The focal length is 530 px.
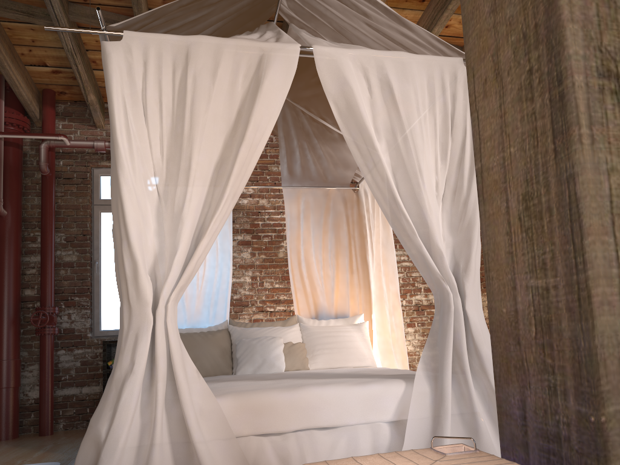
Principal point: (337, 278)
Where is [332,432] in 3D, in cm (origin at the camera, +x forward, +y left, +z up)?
(246, 2, -71)

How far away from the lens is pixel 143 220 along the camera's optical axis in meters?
2.26

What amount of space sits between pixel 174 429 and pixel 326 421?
0.67 metres

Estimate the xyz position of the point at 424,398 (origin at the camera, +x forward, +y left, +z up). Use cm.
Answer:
(250, -41, -56)

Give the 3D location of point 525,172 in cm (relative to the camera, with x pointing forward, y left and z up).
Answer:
(88, -31, 17)

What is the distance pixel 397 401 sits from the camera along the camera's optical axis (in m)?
2.55

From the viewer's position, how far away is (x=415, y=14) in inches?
182

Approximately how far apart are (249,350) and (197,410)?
1793 mm

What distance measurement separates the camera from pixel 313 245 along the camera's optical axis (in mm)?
4721

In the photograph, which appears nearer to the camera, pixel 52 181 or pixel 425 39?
pixel 425 39

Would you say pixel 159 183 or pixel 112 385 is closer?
pixel 112 385

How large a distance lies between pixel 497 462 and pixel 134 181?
6.28ft

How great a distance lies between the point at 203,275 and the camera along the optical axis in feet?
14.6

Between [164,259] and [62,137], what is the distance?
3.51 meters

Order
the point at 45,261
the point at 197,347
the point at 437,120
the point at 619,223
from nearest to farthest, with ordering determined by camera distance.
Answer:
the point at 619,223, the point at 437,120, the point at 197,347, the point at 45,261

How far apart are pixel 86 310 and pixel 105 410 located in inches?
144

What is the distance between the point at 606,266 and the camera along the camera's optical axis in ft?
2.44

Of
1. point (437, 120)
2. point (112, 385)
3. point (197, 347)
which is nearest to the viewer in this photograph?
point (112, 385)

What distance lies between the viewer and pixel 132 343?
2167mm

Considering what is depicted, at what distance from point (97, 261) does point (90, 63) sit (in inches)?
75.5

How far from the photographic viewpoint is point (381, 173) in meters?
2.53

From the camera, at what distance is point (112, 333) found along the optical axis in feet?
18.0

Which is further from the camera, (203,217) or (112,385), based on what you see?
(203,217)
